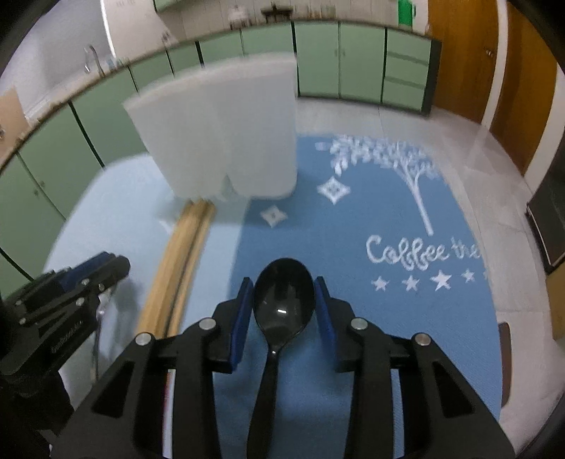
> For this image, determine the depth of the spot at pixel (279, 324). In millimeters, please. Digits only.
103
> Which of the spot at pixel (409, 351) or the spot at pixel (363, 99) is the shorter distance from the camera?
spot at pixel (409, 351)
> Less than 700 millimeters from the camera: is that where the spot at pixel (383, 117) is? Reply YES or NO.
NO
